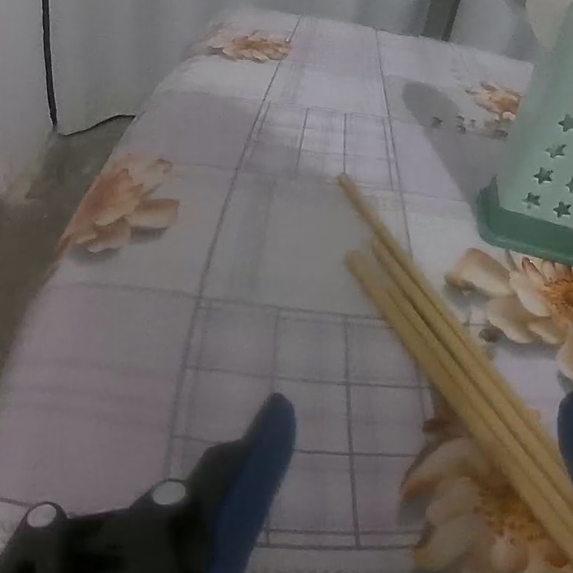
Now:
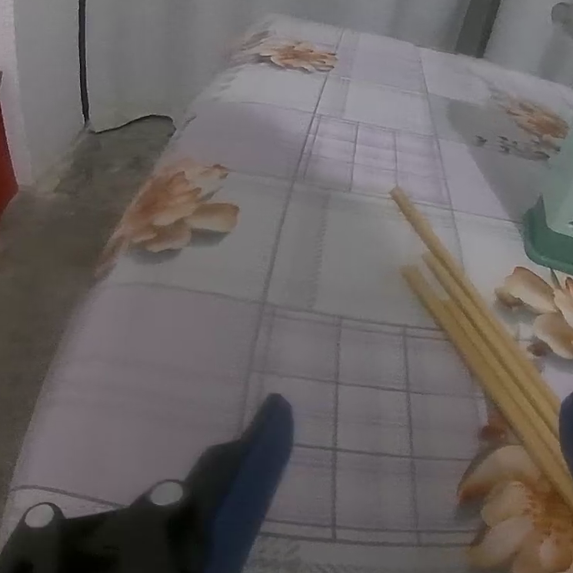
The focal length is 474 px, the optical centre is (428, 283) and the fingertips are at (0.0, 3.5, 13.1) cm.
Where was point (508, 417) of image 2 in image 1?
[456, 408]
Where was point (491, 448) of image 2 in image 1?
[437, 442]
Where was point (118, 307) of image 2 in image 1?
[62, 309]
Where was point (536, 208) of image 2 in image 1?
[490, 187]
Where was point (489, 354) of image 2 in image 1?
[435, 342]
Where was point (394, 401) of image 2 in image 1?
[335, 394]
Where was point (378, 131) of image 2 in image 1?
[329, 116]
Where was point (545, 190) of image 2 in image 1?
[500, 168]
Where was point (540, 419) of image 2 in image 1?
[491, 410]
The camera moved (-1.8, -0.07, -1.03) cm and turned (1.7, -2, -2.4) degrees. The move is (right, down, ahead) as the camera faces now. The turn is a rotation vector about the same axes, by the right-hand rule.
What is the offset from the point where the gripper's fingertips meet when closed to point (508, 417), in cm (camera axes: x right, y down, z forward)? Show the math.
In image 1: (456, 408)
Lens distortion: small
Without the rotation = (456, 408) rotated by (-1.7, 2, 2.4) degrees = (467, 425)
Disparity in x = 467 - 508 = -41 px
Pixels from centre = 467 - 428 = 39 px
Depth = (focal length * move right - pixels from centre * move ahead) / disparity = (474 * (-1.8) - 39 * (-1.03)) / (-41) = (-853.2 - (-40.17)) / (-41) = -813.03 / (-41) = 19.8 cm
Right of the camera ~ 3.5 cm
Down from the camera ~ 5.8 cm
From the fingertips = (right, down, depth) - fingertips = (3.5, 5.8, 19.8) - (0.0, 3.5, 13.1) = (3.5, 2.3, 6.7) cm
Is that point where the fingertips would close? no
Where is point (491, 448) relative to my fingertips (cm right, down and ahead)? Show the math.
In image 1: (437, 442)
Lens distortion: small
Without the rotation = (437, 442) rotated by (-1.7, 2, 2.4) degrees = (447, 459)
Disparity in x = 447 - 491 = -44 px
Pixels from centre = 447 - 428 = 19 px
Depth = (focal length * move right - pixels from centre * move ahead) / disparity = (474 * (-1.8) - 19 * (-1.03)) / (-44) = (-853.2 - (-19.57)) / (-44) = -833.63 / (-44) = 18.9 cm
Right of the camera ~ 2.6 cm
Down from the camera ~ 6.9 cm
From the fingertips = (right, down, depth) - fingertips = (2.6, 6.9, 18.9) - (0.0, 3.5, 13.1) = (2.6, 3.4, 5.8) cm
Is that point where the fingertips would close? no
